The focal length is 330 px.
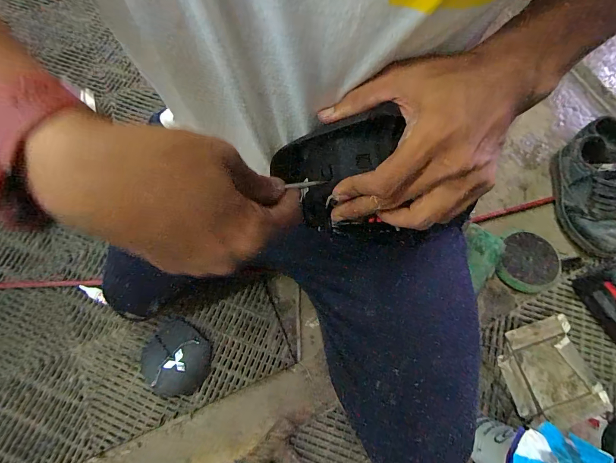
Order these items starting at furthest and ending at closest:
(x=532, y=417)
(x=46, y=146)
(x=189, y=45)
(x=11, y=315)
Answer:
(x=11, y=315) > (x=532, y=417) > (x=189, y=45) > (x=46, y=146)

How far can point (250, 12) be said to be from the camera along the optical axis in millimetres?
203

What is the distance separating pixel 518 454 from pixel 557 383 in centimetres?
30.6

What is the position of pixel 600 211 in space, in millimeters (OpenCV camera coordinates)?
(626, -43, 698)

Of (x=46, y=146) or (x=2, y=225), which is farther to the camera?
(x=2, y=225)

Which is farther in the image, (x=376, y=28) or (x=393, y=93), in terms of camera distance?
(x=393, y=93)

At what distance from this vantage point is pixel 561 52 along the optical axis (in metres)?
0.234

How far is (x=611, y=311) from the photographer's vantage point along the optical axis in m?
0.627

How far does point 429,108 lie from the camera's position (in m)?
0.216

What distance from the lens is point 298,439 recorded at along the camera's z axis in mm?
607

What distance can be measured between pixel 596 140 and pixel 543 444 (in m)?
0.680

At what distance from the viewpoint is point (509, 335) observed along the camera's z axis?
0.670 meters

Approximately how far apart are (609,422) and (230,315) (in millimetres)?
766

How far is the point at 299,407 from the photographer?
25.33 inches

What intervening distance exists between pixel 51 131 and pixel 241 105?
15.3 centimetres

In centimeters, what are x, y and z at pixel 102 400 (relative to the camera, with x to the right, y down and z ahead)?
(-40.0, 32.8, 63.3)

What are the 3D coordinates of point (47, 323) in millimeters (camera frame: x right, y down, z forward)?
(-541, 190, 677)

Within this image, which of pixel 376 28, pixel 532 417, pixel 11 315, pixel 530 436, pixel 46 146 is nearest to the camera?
pixel 46 146

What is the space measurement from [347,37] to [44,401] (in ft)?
2.703

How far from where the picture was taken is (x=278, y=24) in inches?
8.00

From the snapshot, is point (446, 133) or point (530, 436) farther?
point (530, 436)

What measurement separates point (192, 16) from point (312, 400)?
0.644 metres

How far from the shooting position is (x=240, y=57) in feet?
0.762
